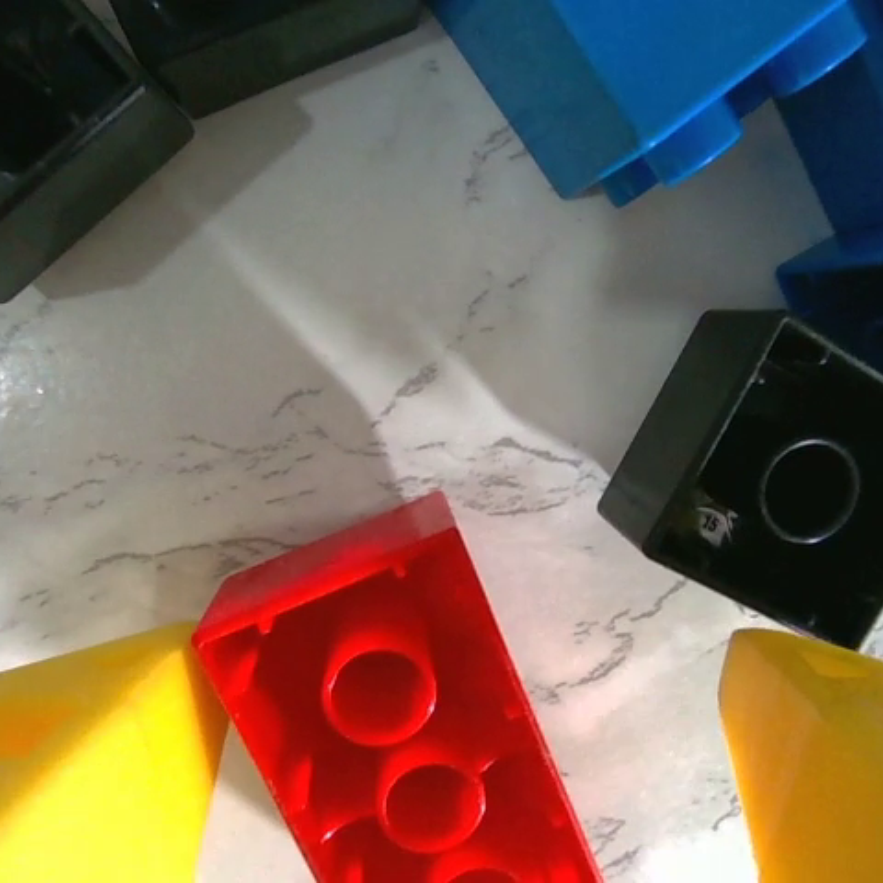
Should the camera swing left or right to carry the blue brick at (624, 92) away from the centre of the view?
Left.

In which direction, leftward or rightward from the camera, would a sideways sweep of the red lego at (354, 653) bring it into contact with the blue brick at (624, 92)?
Rightward.

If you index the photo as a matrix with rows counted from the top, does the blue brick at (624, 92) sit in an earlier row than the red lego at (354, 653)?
Yes.

